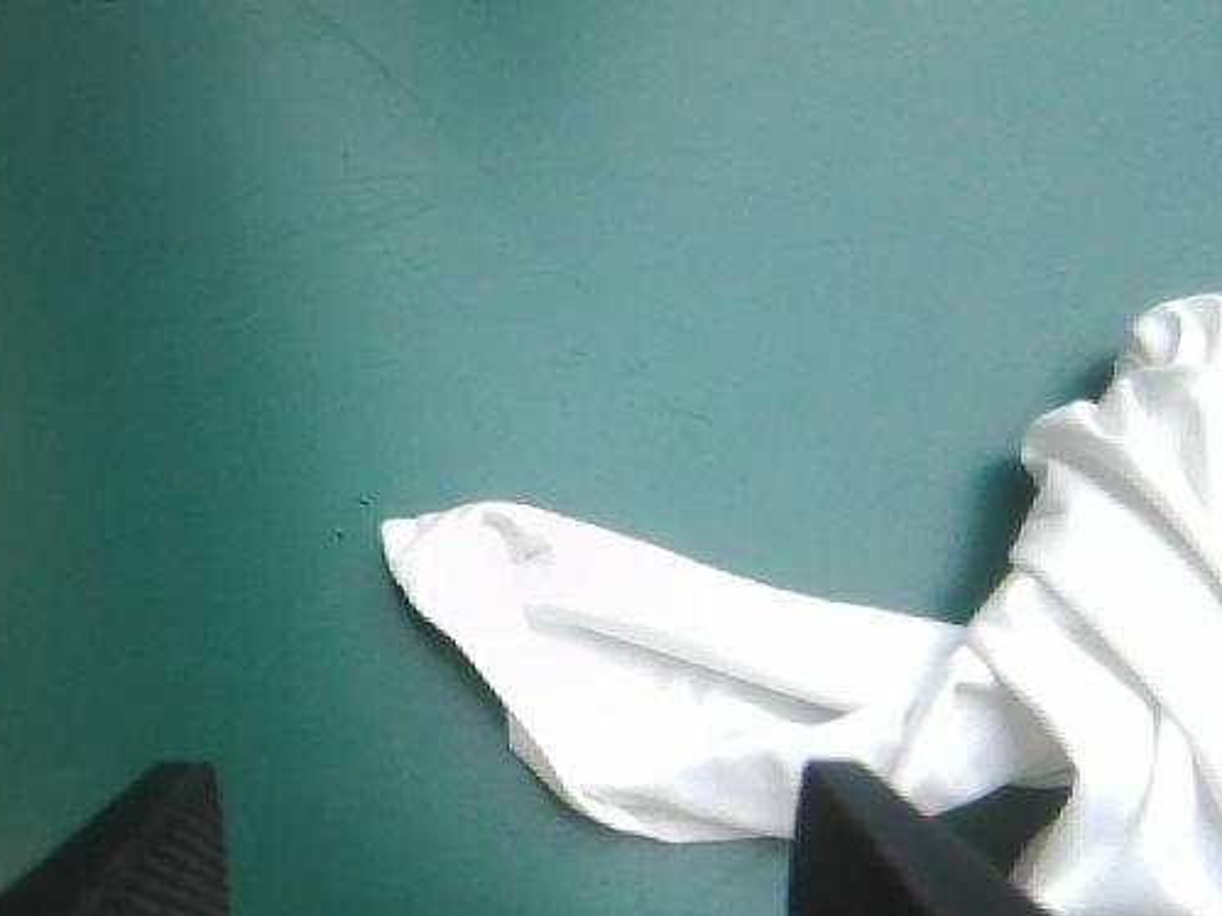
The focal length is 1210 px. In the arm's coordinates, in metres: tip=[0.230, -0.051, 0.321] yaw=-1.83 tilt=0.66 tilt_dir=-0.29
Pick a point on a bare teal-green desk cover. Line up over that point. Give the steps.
Bare teal-green desk cover: pixel (128, 300)
Where the gripper would land: (498, 882)
Offset right in the image ≈ -0.120 m
Offset up in the image ≈ 0.190 m
Image right, in the arm's axes = (cos(yaw), sin(yaw)) = (cos(-1.83), sin(-1.83)) = (-0.256, -0.967)
Image up, in the arm's axes = (-sin(yaw), cos(yaw)) = (0.967, -0.256)
Move = offset right · image right + offset up · image up = -0.120 · (-0.256, -0.967) + 0.190 · (0.967, -0.256) = (0.214, 0.067) m
Goal = tip + move = (0.230, -0.051) + (0.214, 0.067) = (0.444, 0.016) m
Length of the move = √(0.214² + 0.067²) = 0.224 m
Lined up before the move (within 0.02 m)? 0.224 ≥ 0.02, so no
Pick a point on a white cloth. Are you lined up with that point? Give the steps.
White cloth: pixel (672, 687)
Where the gripper would land: (498, 882)
Offset right in the image ≈ 0.055 m
Offset up in the image ≈ 0.055 m
Image right, in the arm's axes = (cos(yaw), sin(yaw)) = (cos(-1.83), sin(-1.83)) = (-0.256, -0.967)
Image up, in the arm's axes = (-sin(yaw), cos(yaw)) = (0.967, -0.256)
Move = offset right · image right + offset up · image up = 0.055 · (-0.256, -0.967) + 0.055 · (0.967, -0.256) = (0.039, -0.067) m
Goal = tip + move = (0.230, -0.051) + (0.039, -0.067) = (0.269, -0.118) m
Length of the move = √(0.039² + (-0.067)²) = 0.078 m
Lined up (within 0.02 m)? 0.078 ≥ 0.02, so no
